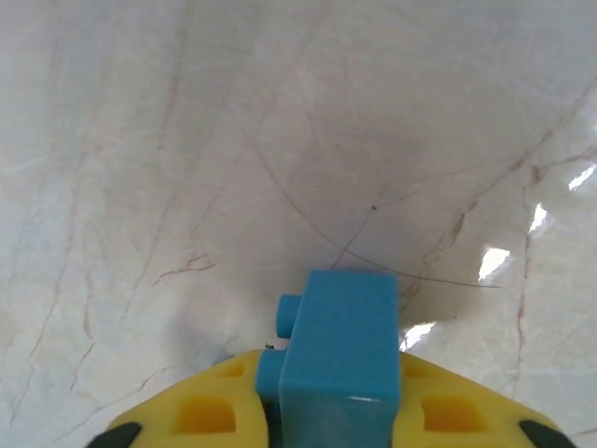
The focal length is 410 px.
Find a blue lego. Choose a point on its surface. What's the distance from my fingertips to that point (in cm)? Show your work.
Where the fingertips would meet: pixel (327, 376), depth: about 9.3 cm
Blue lego: pixel (333, 384), depth: about 6.5 cm
Ahead = object depth - fingertip depth = 6.5 - 9.3 = -2.8 cm
Right of the fingertips: about 0.1 cm
Down from the fingertips: about -0.9 cm
Distance = sqrt(ahead^2 + right^2 + down^2) = sqrt((-2.8)^2 + 0.1^2 + (-0.9)^2) = 2.9 cm
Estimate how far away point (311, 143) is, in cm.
8.2
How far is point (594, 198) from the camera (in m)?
0.075
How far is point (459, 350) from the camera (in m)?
0.098
